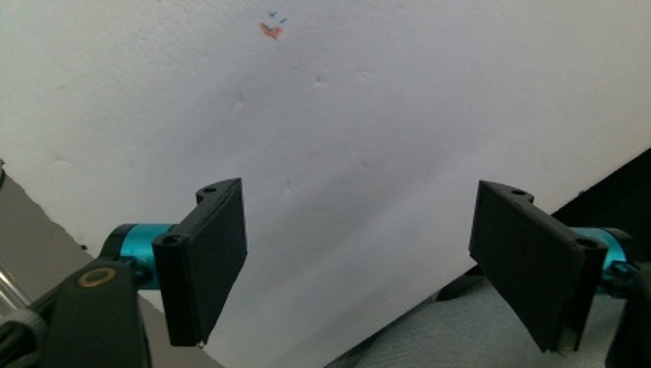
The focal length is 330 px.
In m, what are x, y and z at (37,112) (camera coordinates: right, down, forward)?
(-0.130, -0.032, 0.149)

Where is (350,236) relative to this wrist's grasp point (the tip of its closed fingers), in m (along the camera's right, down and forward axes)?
(0.003, 0.019, 0.051)

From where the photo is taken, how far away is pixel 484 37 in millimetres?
151

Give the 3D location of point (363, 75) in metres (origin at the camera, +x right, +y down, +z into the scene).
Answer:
(0.017, -0.050, 0.152)

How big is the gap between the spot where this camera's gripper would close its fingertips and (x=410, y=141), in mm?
60

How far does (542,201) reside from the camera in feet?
0.541

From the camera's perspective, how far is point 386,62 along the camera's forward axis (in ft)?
0.497

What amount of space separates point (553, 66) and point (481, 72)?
3.4cm

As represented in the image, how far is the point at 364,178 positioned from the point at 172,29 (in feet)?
0.357

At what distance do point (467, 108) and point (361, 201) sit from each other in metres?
0.066

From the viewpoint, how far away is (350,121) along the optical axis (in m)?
0.156

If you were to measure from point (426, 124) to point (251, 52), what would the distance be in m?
0.087

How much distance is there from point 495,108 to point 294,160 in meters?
0.098

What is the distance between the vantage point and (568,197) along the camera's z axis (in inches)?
6.47

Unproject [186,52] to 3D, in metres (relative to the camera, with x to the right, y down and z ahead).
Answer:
(-0.062, -0.058, 0.147)

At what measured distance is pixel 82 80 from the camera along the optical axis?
0.148 m

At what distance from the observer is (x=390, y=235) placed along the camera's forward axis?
0.165m

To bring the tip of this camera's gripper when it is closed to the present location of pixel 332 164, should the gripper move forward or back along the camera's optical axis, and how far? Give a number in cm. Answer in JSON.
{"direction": "forward", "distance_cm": 4.5}

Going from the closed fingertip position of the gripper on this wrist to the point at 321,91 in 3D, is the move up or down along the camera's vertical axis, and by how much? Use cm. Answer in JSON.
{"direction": "up", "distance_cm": 5.0}

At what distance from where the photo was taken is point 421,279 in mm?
169

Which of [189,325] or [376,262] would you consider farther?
[376,262]

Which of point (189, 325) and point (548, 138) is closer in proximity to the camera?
point (189, 325)

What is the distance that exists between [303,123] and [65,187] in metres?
0.116

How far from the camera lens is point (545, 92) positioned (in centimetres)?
15.5
